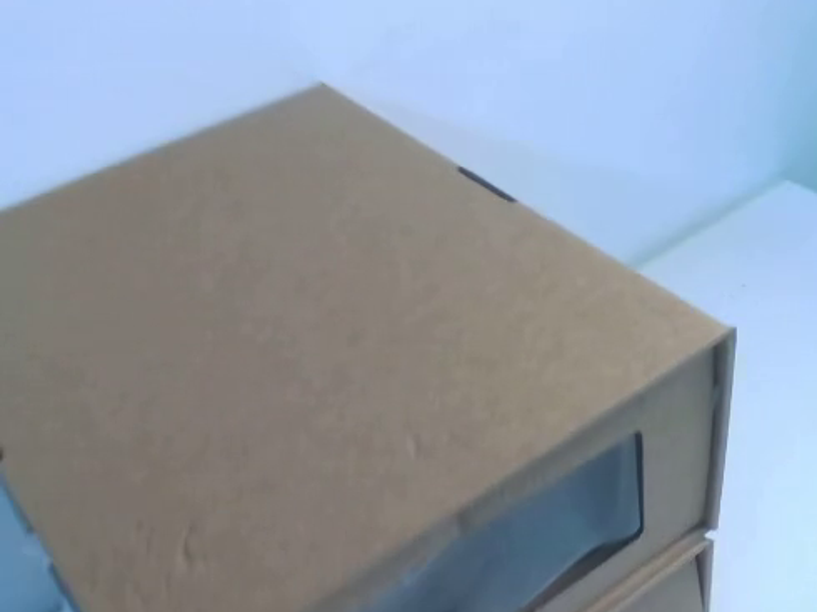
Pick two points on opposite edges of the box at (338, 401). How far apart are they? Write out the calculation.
Real size ≈ 26.1 cm
Opposite edges: (52, 558), (602, 257)
Size in the image = √((602 - 52)² + (558 - 257)²) = 627 px
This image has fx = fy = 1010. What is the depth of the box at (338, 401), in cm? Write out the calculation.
Depth = focal length × real size / size in the image = 1010 × 26.1 / 627 = 42.0 cm
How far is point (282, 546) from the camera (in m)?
0.362
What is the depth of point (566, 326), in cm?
44.3
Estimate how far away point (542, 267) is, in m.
0.476
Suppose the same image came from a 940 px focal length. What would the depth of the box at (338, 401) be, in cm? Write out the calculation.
Depth = focal length × real size / size in the image = 940 × 26.1 / 627 = 39.1 cm
